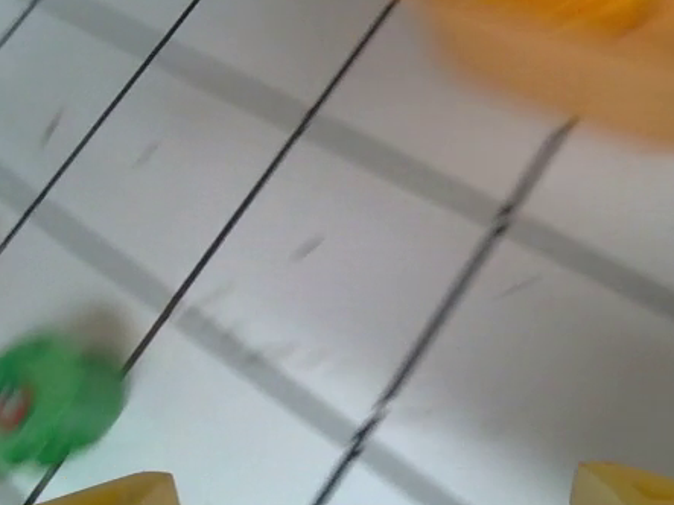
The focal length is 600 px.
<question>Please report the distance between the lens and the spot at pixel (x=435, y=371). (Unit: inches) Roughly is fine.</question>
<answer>The camera sees the spot at pixel (x=435, y=371) at a depth of 8 inches.</answer>
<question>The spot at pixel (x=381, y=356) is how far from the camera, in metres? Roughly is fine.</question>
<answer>The distance between the lens and the spot at pixel (x=381, y=356) is 0.22 metres.</answer>
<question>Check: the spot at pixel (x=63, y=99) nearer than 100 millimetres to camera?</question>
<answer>No.</answer>
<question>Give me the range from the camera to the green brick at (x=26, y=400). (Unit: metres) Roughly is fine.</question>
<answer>The green brick at (x=26, y=400) sits 0.22 metres from the camera.</answer>
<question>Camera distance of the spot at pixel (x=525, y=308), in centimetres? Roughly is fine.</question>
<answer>The spot at pixel (x=525, y=308) appears at a camera distance of 21 centimetres.</answer>
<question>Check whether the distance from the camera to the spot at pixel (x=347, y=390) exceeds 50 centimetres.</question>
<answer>No.</answer>
